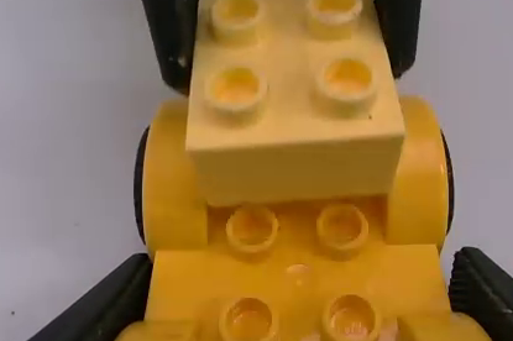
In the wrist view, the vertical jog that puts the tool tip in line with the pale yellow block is 4.4 cm up.
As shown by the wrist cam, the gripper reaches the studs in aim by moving up.
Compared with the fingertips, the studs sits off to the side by 0.9 cm to the left.
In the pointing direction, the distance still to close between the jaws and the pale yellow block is 0.6 cm.
